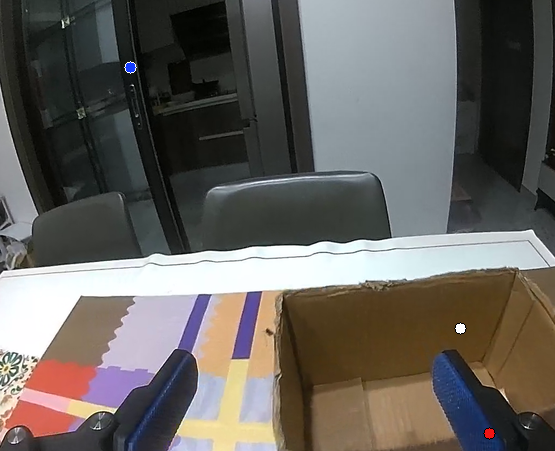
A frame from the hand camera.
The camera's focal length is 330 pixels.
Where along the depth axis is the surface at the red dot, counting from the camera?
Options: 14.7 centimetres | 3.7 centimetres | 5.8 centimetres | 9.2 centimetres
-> 5.8 centimetres
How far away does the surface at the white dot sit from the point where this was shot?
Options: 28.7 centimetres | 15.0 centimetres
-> 28.7 centimetres
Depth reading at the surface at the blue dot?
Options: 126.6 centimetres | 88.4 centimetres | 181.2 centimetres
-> 126.6 centimetres
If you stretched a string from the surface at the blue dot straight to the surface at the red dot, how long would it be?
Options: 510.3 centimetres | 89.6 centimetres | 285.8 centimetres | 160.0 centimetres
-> 160.0 centimetres
